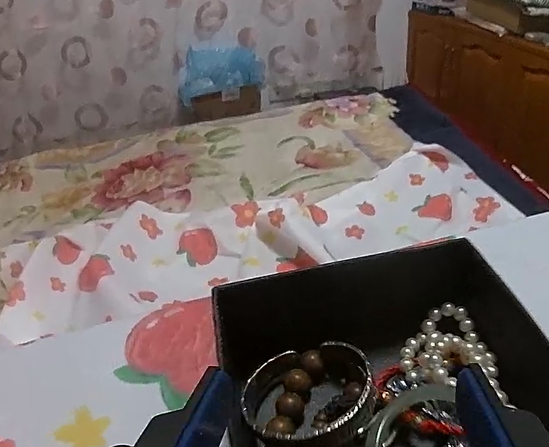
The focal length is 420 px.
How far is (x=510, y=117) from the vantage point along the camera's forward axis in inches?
57.36

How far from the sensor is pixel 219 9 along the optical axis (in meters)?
1.76

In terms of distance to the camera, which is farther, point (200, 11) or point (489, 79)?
point (200, 11)

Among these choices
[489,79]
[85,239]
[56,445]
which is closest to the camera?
[56,445]

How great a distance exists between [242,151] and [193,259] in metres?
0.47

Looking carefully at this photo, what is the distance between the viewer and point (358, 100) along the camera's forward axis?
4.377 feet

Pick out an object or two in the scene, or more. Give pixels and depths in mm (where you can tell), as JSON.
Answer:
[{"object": "black open-topped box", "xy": [317, 300], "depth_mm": 195}, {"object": "silver cuff bangle", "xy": [307, 399]}, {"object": "white pearl strand", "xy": [445, 341]}]

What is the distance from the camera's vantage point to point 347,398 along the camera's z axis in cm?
17.2

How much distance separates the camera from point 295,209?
70.1 cm

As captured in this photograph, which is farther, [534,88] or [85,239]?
[534,88]

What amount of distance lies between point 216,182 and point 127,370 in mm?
790

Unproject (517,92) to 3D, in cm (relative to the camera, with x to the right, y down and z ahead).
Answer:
(91.4, -53.7, 138.7)

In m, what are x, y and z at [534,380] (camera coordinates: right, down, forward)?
(0.109, 0.066, 0.145)

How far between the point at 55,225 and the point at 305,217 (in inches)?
23.69

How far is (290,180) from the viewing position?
0.98m

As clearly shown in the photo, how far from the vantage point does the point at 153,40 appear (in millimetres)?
1748

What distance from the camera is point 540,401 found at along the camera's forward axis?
0.14 metres

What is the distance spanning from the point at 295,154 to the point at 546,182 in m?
0.98
